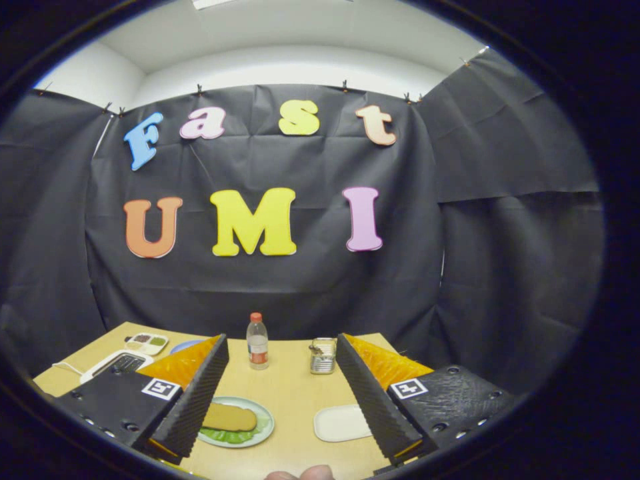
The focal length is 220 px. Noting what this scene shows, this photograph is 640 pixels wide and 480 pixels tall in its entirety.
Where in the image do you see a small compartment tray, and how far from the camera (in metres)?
(147,343), 0.505 metres

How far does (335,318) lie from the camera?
3.039ft

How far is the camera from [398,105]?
3.066 ft

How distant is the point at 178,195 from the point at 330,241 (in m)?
0.714

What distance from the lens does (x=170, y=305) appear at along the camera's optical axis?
748 mm

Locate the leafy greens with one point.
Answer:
(226, 437)

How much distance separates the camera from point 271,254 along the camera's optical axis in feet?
2.851

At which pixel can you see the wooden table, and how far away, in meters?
[286,393], 0.423 meters

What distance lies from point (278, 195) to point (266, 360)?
715 millimetres

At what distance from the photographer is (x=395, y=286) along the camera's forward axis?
3.157 ft

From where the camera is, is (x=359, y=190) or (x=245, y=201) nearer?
(x=245, y=201)

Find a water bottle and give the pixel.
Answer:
(257, 342)

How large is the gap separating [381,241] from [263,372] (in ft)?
2.486

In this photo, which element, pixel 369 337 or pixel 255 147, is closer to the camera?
pixel 369 337

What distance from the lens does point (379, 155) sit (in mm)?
931

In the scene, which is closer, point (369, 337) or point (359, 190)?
point (369, 337)

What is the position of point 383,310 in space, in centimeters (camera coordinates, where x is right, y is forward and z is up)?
(32.1, 96.4, -38.5)

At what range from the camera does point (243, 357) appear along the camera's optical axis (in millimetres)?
590

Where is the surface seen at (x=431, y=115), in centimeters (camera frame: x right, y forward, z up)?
(64.9, 84.4, 76.3)

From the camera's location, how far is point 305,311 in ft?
2.928

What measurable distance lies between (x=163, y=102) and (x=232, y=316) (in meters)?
1.414

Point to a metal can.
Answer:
[323, 355]
